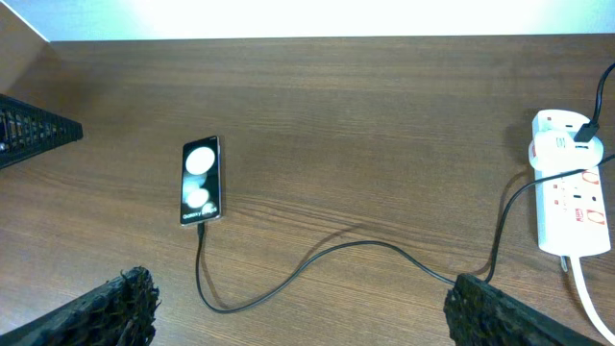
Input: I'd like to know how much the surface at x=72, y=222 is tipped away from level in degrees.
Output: 0 deg.
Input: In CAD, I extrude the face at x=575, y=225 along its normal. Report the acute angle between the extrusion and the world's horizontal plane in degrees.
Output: 85 deg.
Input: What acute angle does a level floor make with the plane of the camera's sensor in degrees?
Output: 31 deg.
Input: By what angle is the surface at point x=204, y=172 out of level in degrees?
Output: 2 deg.
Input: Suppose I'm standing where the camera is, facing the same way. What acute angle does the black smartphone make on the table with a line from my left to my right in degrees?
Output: 81 deg.
